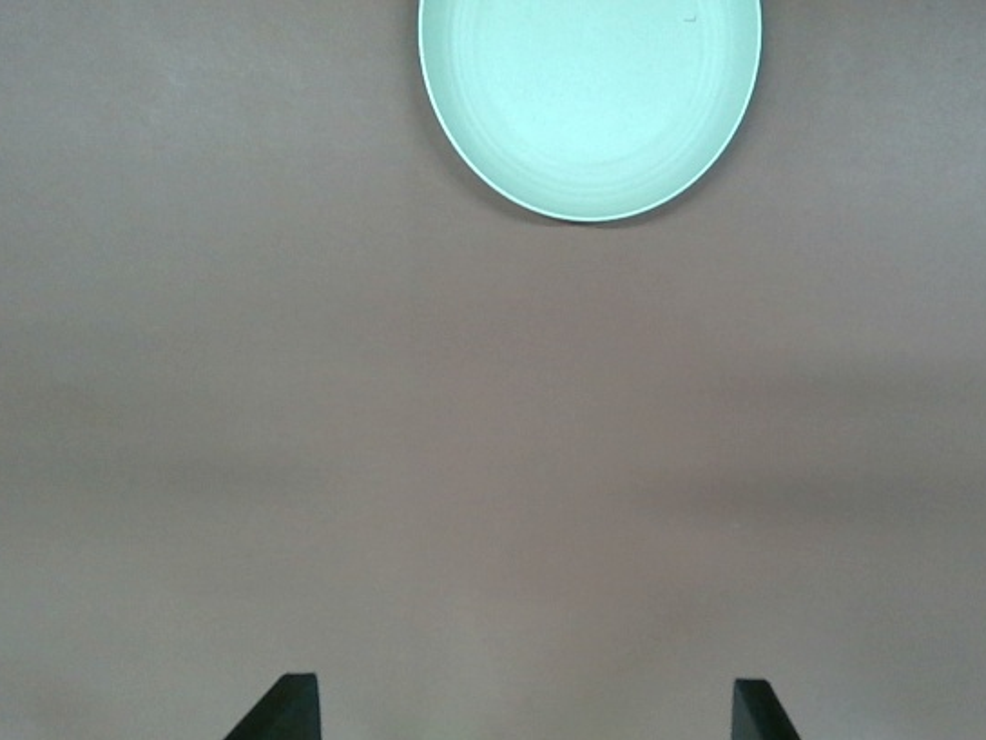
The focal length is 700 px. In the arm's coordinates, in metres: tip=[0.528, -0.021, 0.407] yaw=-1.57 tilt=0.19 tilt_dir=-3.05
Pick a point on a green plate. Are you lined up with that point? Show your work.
Green plate: at (591, 100)
Where the gripper would land: (549, 359)
Error right in the image ~ 0.034 m
Error up in the image ~ 0.184 m
Image right, in the arm's axes = (cos(yaw), sin(yaw)) = (cos(-1.57), sin(-1.57)) = (0.001, -1.000)
Image up, in the arm's axes = (-sin(yaw), cos(yaw)) = (1.000, 0.001)
Move = error right * image right + error up * image up = 0.034 * (0.001, -1.000) + 0.184 * (1.000, 0.001) = (0.184, -0.034) m
Target = tip + move = (0.528, -0.021) + (0.184, -0.034) = (0.712, -0.055) m
Length of the move = sqrt(0.184**2 + (-0.034)**2) = 0.187 m
Lined up (within 0.02 m)? 0.187 >= 0.02, so no
